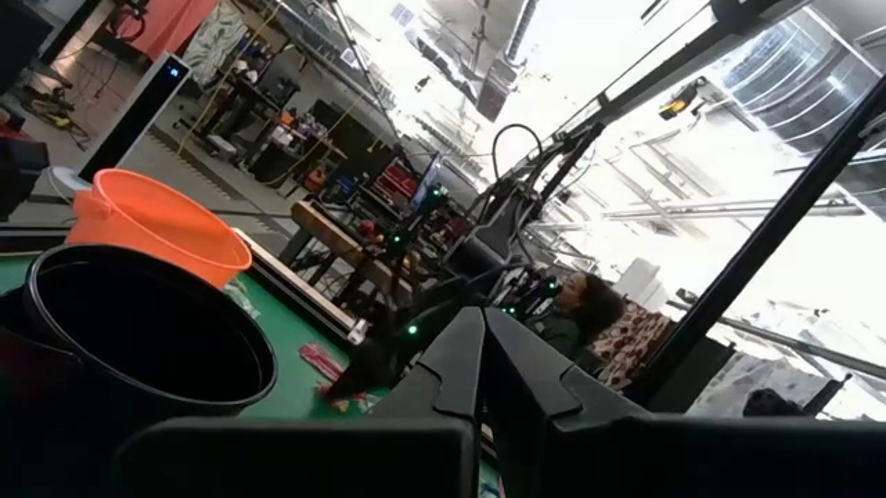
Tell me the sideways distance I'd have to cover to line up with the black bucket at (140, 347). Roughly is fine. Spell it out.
left: twenty-four centimetres

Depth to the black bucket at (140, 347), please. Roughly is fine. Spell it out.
thirty-three centimetres

